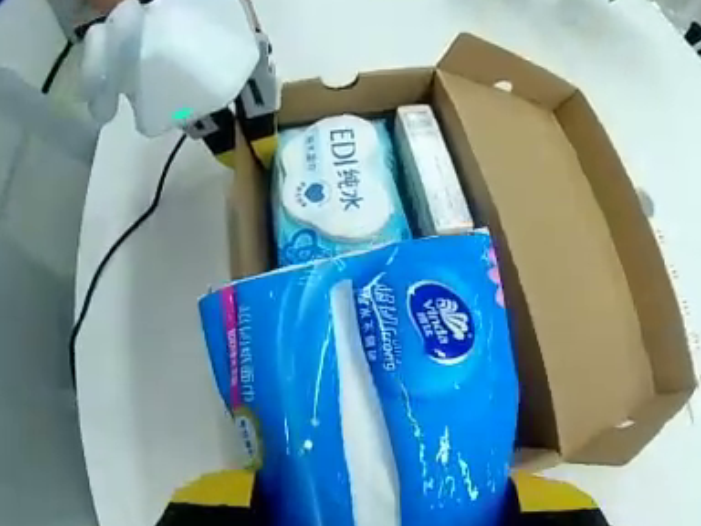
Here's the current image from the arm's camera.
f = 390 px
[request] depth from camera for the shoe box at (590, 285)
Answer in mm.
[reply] 235
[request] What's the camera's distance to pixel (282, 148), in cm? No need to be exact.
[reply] 28
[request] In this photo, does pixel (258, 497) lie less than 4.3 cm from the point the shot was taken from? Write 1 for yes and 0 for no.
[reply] 0
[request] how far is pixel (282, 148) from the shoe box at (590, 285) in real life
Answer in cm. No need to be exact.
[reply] 24
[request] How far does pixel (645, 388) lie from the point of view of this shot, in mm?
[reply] 224
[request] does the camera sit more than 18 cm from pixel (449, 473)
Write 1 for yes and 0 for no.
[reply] 0
